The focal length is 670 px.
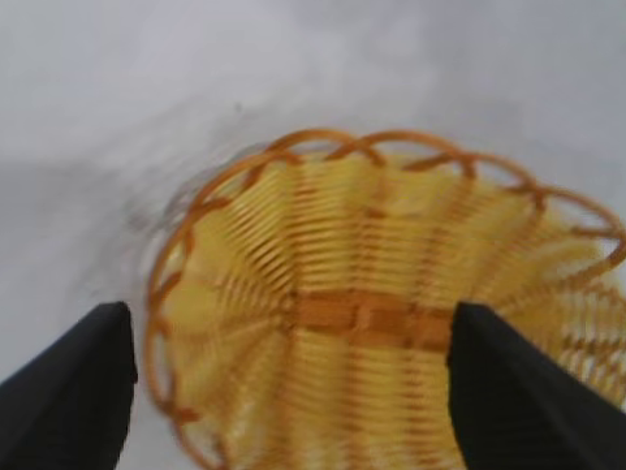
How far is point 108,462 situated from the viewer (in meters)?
0.109

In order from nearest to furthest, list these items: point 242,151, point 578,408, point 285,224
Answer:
point 578,408
point 285,224
point 242,151

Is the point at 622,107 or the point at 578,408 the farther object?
the point at 622,107

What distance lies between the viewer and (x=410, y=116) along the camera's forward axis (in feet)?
0.840

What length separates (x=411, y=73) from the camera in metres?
0.260

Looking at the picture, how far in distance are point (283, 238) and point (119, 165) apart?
0.221ft

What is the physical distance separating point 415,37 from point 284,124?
0.062 m

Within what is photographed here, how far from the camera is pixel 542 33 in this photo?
0.877ft

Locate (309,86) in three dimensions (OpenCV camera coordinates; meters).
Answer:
(-0.002, -0.057, 0.258)

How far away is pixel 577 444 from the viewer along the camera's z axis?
80 mm

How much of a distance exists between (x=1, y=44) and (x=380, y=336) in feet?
0.543

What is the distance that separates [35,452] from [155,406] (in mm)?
166

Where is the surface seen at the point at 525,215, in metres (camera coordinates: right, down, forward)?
(0.077, -0.007, 0.247)

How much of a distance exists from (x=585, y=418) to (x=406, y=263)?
0.149 meters

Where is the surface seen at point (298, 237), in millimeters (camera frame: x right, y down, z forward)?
(-5, 1, 224)

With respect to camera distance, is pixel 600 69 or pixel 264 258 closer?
pixel 264 258

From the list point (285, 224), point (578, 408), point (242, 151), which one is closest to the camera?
point (578, 408)

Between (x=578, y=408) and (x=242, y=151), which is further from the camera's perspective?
(x=242, y=151)

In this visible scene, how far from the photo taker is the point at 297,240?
22.4 centimetres

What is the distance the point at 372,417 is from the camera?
23.2 cm

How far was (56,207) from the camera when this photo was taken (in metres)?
0.234

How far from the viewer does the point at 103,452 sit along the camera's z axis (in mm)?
106

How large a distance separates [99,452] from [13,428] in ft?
0.084
